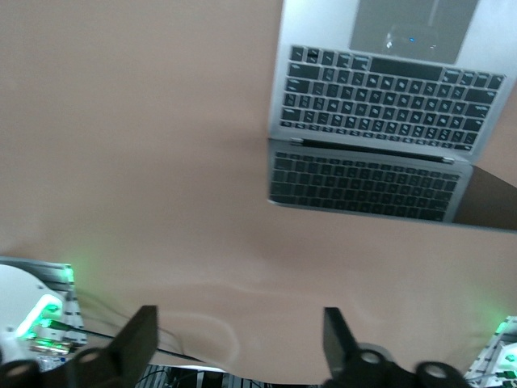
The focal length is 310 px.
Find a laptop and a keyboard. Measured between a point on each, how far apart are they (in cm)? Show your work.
Laptop: pixel (392, 89), depth ~ 40.0 cm
Keyboard: pixel (342, 93), depth ~ 40.2 cm
Offset across the image ~ 6.4 cm
Depth offset = 40.2 - 40.0 = 0.2 cm
Total distance = sqrt(offset across the image**2 + depth offset**2) = sqrt(6.4**2 + 0.2**2) = 6.4 cm
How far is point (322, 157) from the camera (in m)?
0.392
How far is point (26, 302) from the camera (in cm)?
52.9
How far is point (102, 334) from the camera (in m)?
0.628
